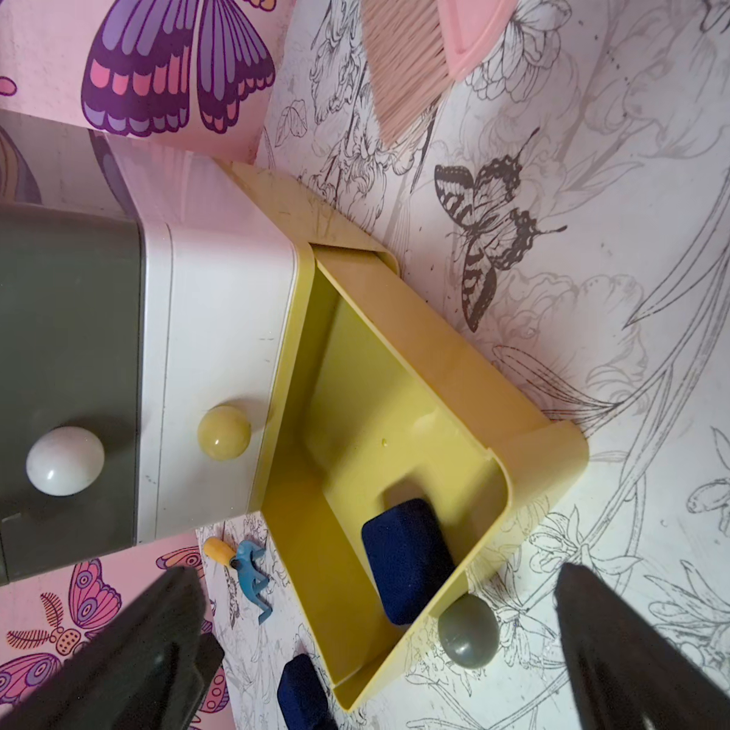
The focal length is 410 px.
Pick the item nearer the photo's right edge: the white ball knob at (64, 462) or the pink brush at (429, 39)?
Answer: the pink brush
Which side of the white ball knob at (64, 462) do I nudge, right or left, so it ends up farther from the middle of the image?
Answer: right
